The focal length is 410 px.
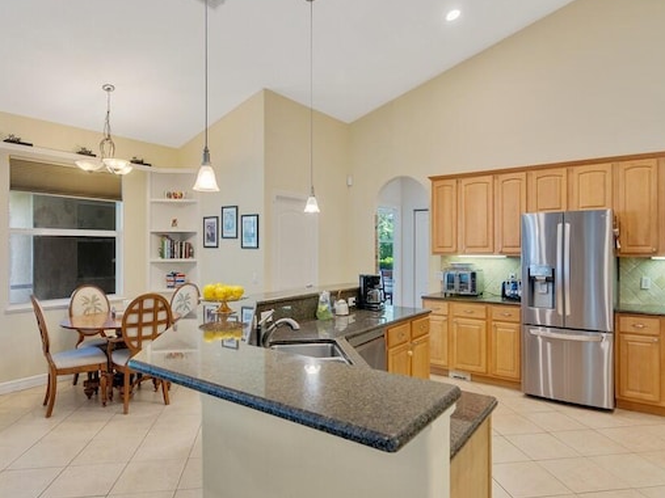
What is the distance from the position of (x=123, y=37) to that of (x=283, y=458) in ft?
11.7

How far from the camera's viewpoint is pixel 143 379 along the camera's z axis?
4.46 metres

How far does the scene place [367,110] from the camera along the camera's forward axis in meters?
5.72

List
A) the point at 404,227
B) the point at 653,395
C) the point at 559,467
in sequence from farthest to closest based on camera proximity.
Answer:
the point at 404,227, the point at 653,395, the point at 559,467

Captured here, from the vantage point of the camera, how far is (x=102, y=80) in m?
3.87

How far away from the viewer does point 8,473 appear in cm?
267

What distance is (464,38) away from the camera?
450 centimetres

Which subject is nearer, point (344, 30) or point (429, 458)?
point (429, 458)

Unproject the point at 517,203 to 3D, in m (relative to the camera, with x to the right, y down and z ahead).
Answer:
(1.98, -0.49, 4.41)

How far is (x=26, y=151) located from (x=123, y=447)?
313 centimetres

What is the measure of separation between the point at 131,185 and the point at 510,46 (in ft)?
16.0

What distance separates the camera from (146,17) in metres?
3.20

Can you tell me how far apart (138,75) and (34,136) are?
56.7 inches

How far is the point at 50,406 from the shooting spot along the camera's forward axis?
354 cm

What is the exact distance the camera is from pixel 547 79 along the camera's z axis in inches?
175

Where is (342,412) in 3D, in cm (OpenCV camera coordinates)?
(2, 39, 99)

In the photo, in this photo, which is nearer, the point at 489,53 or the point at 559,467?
the point at 559,467

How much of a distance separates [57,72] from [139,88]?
719 millimetres

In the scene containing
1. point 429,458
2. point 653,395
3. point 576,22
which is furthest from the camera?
point 576,22

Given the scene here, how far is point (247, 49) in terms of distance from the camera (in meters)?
3.89

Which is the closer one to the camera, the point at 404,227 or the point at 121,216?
the point at 121,216

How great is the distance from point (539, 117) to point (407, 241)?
3.17 metres

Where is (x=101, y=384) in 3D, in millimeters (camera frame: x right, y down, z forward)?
(-2136, 1251, 3774)
